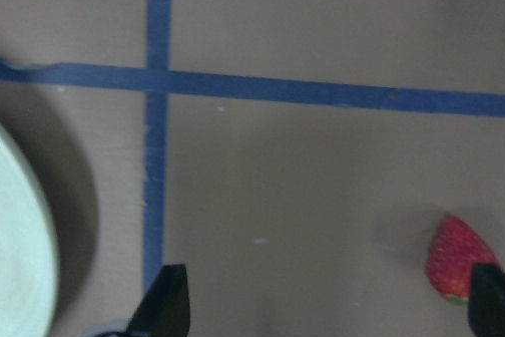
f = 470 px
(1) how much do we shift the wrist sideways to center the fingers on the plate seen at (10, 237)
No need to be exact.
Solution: About 5 in to the left, I think.
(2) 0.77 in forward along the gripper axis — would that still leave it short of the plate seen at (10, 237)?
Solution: yes
